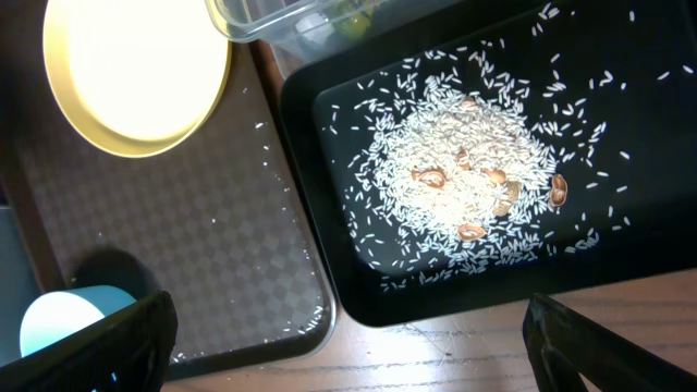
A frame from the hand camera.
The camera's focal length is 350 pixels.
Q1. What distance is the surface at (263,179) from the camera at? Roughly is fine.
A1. 294 mm

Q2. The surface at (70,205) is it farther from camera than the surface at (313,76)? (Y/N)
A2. Y

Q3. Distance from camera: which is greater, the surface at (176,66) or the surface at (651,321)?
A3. the surface at (176,66)

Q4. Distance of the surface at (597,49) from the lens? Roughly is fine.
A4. 224 mm

